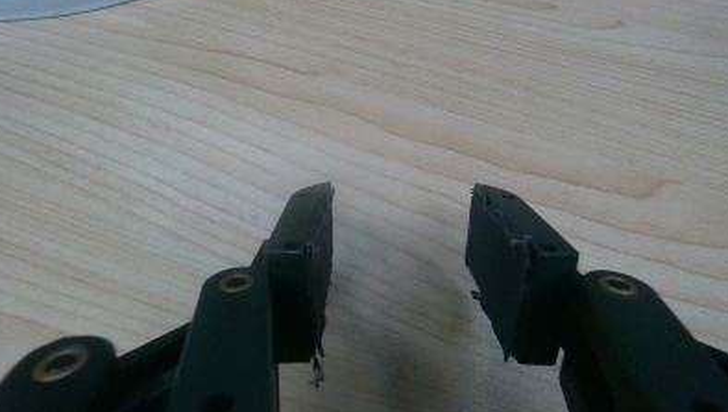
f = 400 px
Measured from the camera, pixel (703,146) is 150mm away.
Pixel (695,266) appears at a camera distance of 123mm.
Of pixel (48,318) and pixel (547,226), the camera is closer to pixel (547,226).
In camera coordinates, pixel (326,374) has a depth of 100mm.
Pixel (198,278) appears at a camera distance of 111mm.
